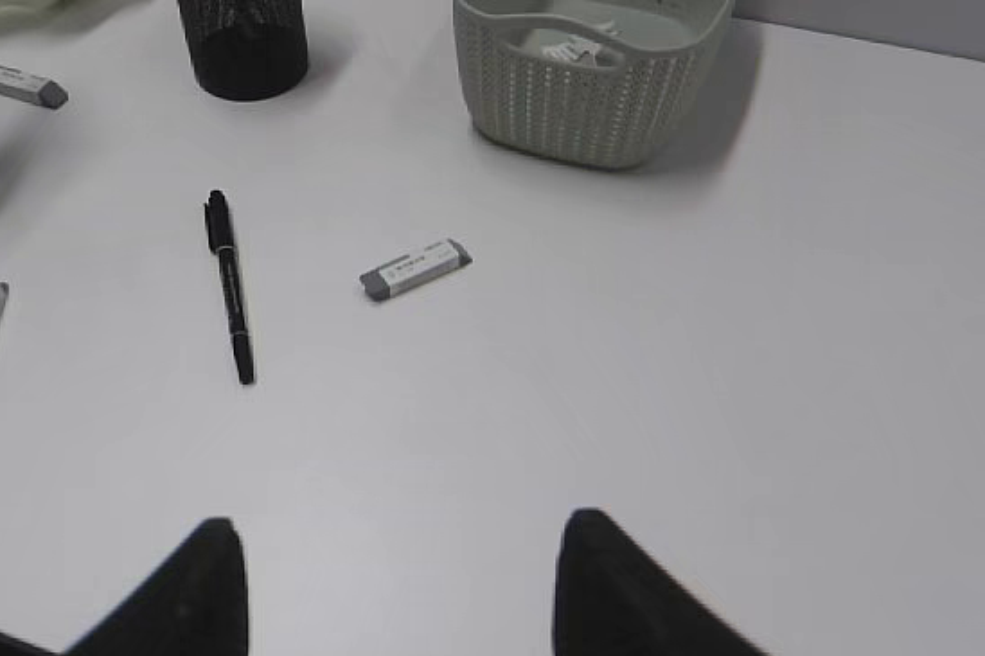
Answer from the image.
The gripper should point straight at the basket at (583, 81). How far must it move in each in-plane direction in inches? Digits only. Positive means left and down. (-4.1, -1.2)
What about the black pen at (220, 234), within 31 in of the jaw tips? Yes.
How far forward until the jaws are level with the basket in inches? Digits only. 15.8
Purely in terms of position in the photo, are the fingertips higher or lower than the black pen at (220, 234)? Lower.
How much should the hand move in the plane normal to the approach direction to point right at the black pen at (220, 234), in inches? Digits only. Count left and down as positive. (3.8, 1.9)
